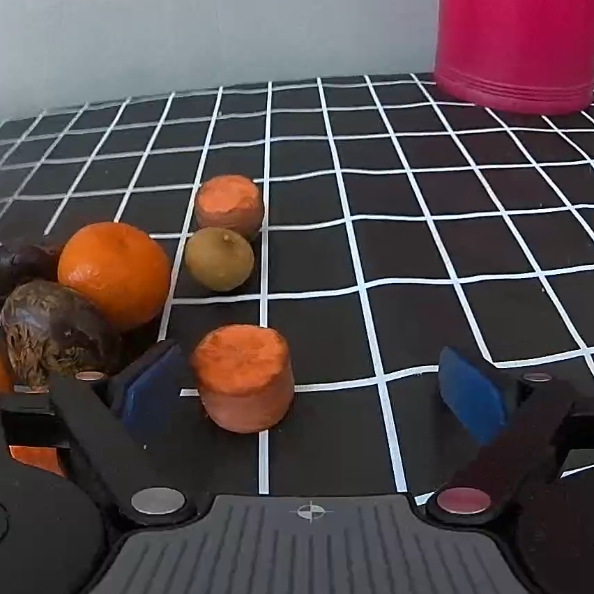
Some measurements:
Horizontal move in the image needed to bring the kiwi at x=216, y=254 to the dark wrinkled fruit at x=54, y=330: left.
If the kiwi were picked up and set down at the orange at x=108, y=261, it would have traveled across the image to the left.
